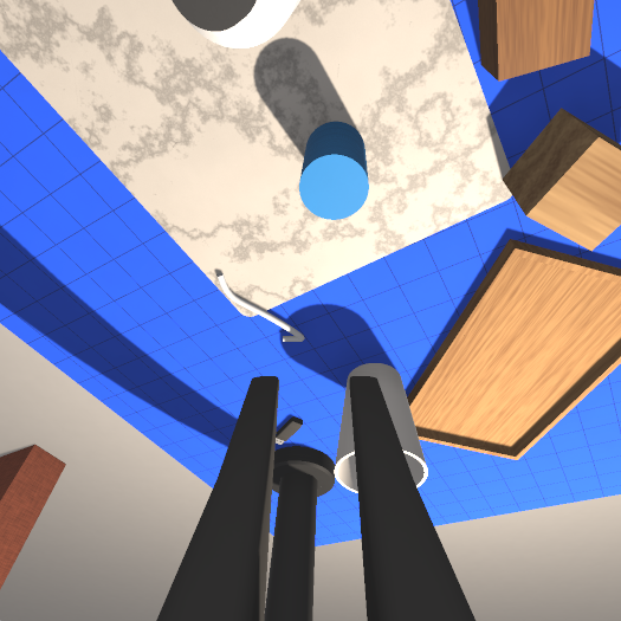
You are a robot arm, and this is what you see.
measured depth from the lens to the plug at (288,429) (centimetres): 52
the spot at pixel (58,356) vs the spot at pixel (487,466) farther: spot at pixel (487,466)
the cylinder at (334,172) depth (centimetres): 26
